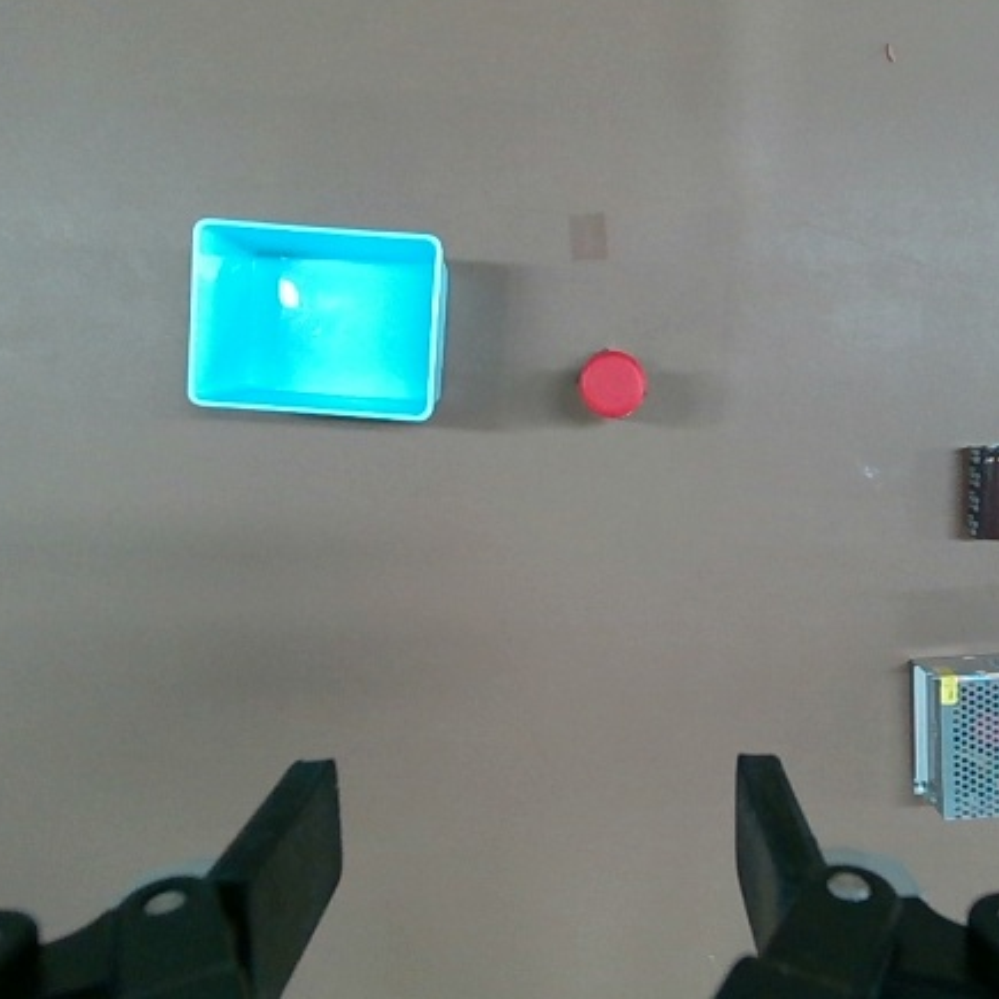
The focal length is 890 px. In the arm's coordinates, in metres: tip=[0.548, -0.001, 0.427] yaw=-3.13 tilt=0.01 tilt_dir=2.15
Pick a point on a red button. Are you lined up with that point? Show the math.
Red button: pixel (612, 380)
Spot straight below the gripper: (577, 488)
Offset right in the picture ≈ 0.023 m
Offset up in the picture ≈ 0.073 m
Picture right, in the arm's axes = (cos(yaw), sin(yaw)) = (cos(-3.13), sin(-3.13)) = (-1.000, -0.012)
Picture up, in the arm's axes = (-sin(yaw), cos(yaw)) = (0.012, -1.000)
Move = offset right × picture right + offset up × picture up = 0.023 × (-1.000, -0.012) + 0.073 × (0.012, -1.000) = (-0.022, -0.073) m
Target = tip + move = (0.548, -0.001) + (-0.022, -0.073) = (0.526, -0.074) m
Distance to move = √((-0.022)² + (-0.073)²) = 0.076 m
Lined up (within 0.02 m)? 0.076 ≥ 0.02, so no
